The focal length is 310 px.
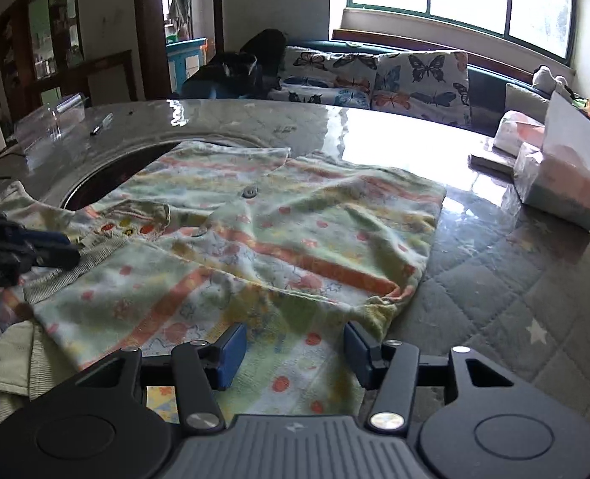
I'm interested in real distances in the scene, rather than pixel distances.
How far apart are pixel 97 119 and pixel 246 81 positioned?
3.440 ft

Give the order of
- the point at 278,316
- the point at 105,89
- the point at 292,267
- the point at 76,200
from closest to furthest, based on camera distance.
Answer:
the point at 278,316, the point at 292,267, the point at 76,200, the point at 105,89

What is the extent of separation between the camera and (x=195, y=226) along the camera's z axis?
254 millimetres

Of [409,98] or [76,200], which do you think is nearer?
[76,200]

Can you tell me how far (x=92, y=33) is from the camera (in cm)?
204.0

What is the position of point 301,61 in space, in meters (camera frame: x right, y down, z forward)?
(0.042, -1.094, 1.702)

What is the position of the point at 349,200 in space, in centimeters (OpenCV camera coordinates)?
(4.9, -3.6, 27.9)

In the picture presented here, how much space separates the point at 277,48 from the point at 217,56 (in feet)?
1.363

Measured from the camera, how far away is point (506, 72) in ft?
5.339

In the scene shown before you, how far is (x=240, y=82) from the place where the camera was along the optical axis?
1.453 m

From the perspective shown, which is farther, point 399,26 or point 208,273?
point 399,26

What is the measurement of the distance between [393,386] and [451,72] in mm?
1939

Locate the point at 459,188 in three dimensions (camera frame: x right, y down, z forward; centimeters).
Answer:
(18.7, -6.0, 31.8)

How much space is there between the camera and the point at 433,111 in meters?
1.559

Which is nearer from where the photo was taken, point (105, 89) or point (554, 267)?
point (554, 267)

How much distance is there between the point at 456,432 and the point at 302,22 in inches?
89.40

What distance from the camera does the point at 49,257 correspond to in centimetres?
17.9

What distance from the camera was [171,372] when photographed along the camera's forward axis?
8.4 cm

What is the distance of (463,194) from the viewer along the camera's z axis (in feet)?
1.009

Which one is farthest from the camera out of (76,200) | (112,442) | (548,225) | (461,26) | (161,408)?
(461,26)

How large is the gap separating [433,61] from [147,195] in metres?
1.806

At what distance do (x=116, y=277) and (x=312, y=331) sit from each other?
5.20 inches

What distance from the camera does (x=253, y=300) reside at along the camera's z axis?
0.591ft
